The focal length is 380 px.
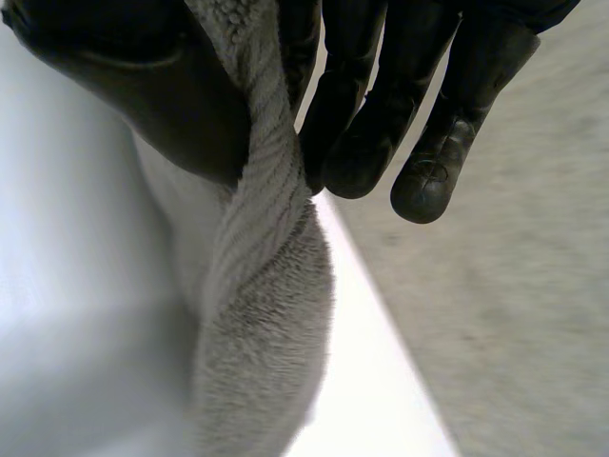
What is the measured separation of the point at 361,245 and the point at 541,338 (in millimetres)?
315

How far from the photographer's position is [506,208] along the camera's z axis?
0.57 metres

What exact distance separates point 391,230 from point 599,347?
0.34 m

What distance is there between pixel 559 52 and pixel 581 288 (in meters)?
0.34

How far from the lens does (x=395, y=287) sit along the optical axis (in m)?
0.67

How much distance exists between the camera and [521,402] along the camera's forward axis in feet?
1.84

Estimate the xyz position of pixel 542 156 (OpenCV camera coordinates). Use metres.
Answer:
(0.356, -0.101, 0.547)

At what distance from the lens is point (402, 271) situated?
2.163 feet

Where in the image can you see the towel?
[262, 315]

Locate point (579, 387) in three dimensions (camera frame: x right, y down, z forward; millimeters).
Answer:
(393, 229, 524)

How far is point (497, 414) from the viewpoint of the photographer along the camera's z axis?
57.9cm

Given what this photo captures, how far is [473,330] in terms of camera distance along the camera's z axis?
59.7cm

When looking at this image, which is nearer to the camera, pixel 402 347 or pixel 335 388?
pixel 335 388

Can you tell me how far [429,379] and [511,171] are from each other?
36.4cm

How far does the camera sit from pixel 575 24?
524mm

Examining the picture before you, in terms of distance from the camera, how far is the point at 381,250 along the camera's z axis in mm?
680
